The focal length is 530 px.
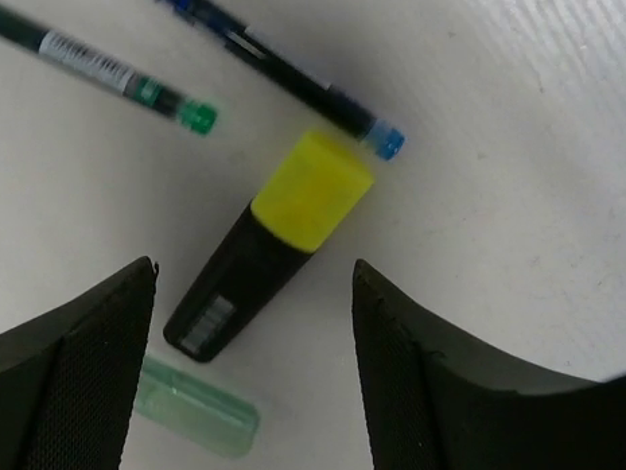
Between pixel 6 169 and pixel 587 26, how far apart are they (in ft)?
0.65

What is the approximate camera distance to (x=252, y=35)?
0.15 meters

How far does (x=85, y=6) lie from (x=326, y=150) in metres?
0.09

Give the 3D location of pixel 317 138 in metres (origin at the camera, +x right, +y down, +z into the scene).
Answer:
(0.001, -0.030, 0.163)

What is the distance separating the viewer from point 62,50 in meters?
0.16

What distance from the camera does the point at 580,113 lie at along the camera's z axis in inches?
6.12

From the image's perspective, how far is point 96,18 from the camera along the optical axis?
15.9 centimetres

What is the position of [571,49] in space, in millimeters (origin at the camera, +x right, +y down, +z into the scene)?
(71, -51, 147)

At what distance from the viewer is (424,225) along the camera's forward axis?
17.9cm

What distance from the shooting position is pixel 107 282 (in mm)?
119

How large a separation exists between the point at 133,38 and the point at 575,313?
173 millimetres

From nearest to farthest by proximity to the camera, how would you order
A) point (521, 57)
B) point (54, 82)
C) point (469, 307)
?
point (521, 57) < point (54, 82) < point (469, 307)

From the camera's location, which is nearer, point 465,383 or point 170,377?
point 465,383

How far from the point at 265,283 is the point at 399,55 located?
85 millimetres

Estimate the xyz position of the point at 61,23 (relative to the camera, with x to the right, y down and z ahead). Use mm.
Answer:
(-81, -68, 161)

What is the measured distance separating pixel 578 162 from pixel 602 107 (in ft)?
0.06

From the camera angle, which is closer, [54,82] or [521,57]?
[521,57]

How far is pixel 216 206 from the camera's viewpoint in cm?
18.6

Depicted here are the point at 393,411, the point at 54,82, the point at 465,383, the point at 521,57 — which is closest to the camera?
the point at 465,383

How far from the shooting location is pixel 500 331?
19.5 centimetres

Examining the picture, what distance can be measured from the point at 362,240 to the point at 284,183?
0.04 meters

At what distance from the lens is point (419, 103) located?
160 millimetres
